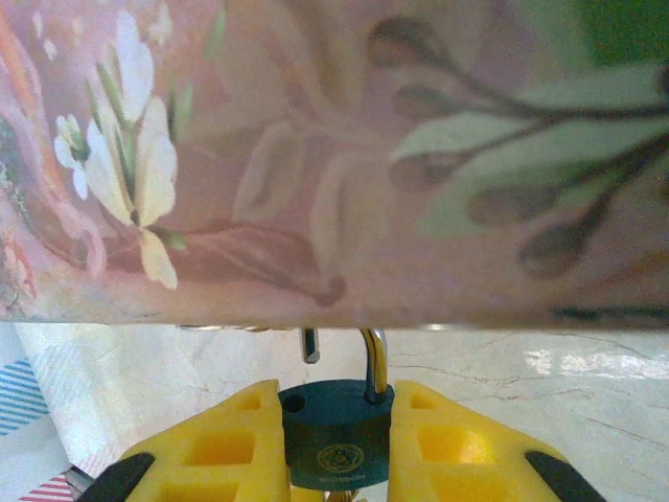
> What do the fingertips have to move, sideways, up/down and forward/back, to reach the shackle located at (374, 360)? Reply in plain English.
Move the gripper 0.007 m right, 0.019 m up and 0.006 m back.
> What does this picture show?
A yellow gripper holds a dark padlock with its shackle open, over a pale veined surface and just below a pink item decorated with flowers and leaves.
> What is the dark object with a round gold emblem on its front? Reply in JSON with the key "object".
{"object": "padlock"}
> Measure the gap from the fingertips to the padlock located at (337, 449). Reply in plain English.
The padlock located at (337, 449) is 0.017 m away.
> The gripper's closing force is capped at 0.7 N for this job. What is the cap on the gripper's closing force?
The closing force is capped at 0.7 N.
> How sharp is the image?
Somewhat soft and grainy
